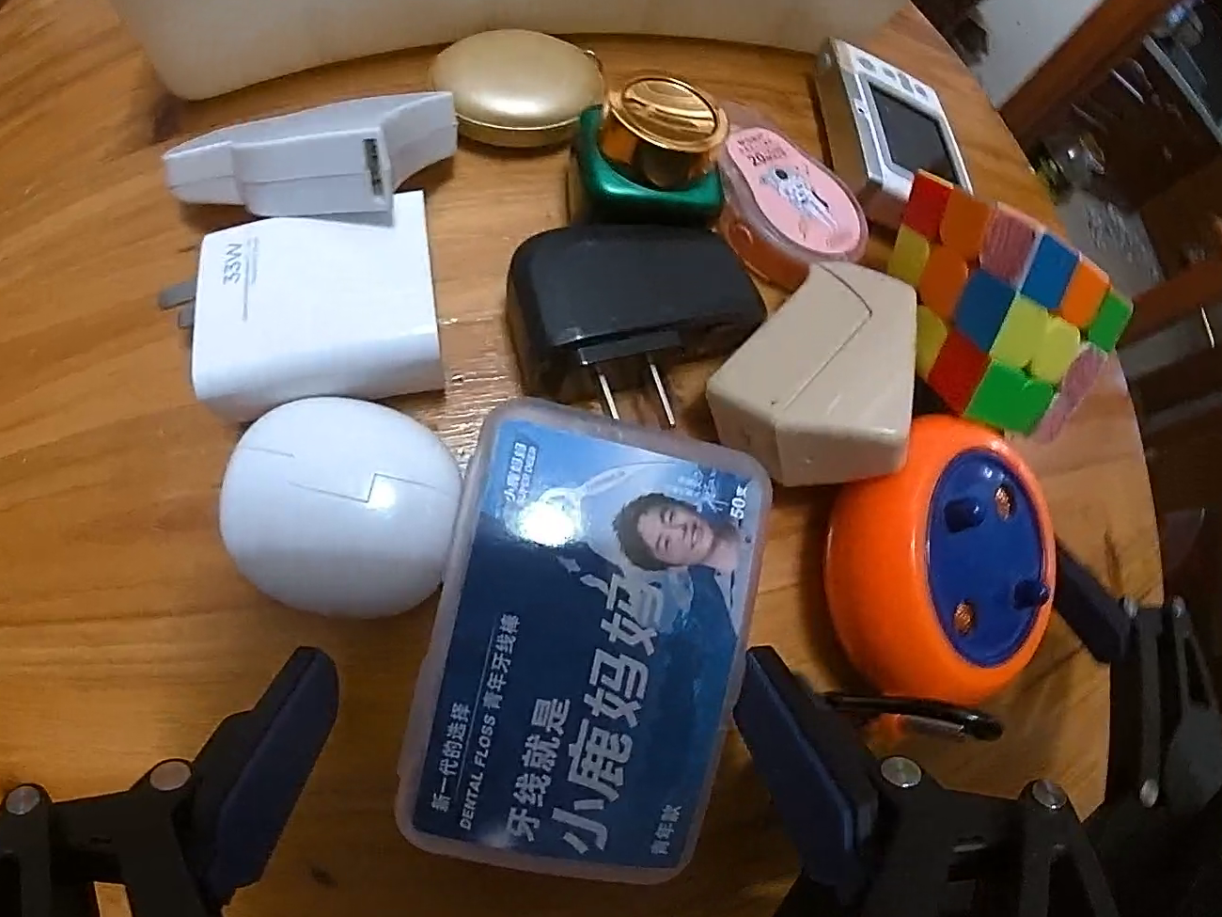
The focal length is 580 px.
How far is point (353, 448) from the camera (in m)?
0.110
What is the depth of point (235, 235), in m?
0.110
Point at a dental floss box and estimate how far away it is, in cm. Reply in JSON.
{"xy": [583, 641], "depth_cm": 9.7}
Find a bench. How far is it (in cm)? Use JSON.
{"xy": [56, 606], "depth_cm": 11.8}
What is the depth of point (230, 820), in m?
0.062
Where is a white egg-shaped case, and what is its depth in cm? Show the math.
Location: (338, 506)
Endpoints: (315, 612), (360, 401)
Size in the image = √((360 − 315)² + (612 − 401)²) = 216 px
Real size ≈ 4.4 cm
Distance from the camera = focal length × real size ÷ size in the image = 580 × 4.4 ÷ 216 = 11.8 cm
